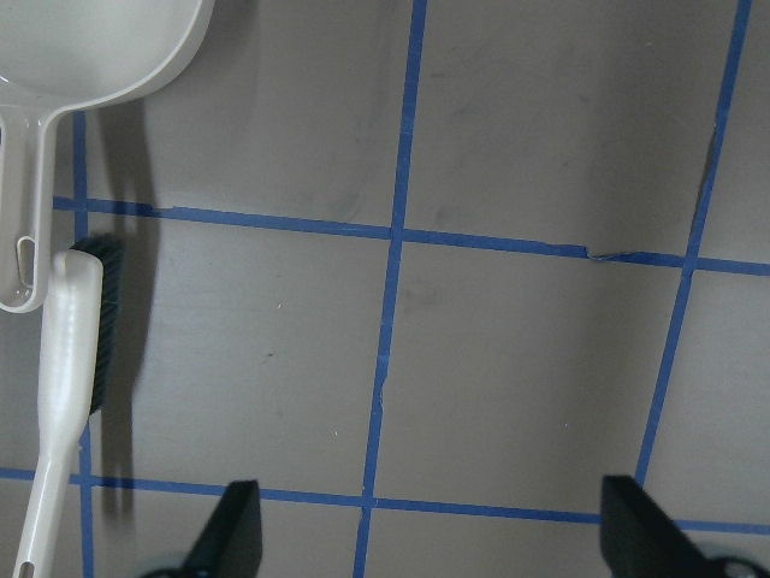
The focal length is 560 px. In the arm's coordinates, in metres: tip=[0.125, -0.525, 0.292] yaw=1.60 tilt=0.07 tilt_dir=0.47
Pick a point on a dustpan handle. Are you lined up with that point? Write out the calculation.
Dustpan handle: at (28, 147)
Spot straight below the gripper: (394, 303)
Offset right in the image ≈ -0.230 m
Offset up in the image ≈ 0.122 m
Image right, in the arm's axes = (cos(yaw), sin(yaw)) = (cos(1.60), sin(1.60)) = (-0.029, 1.000)
Image up, in the arm's axes = (-sin(yaw), cos(yaw)) = (-1.000, -0.029)
Move = offset right × image right + offset up × image up = -0.230 × (-0.029, 1.000) + 0.122 × (-1.000, -0.029) = (-0.115, -0.234) m
Goal = tip + move = (0.125, -0.525) + (-0.115, -0.234) = (0.010, -0.759) m
Length of the move = √((-0.115)² + (-0.234)²) = 0.261 m
Lined up (within 0.02 m)? 0.261 ≥ 0.02, so no
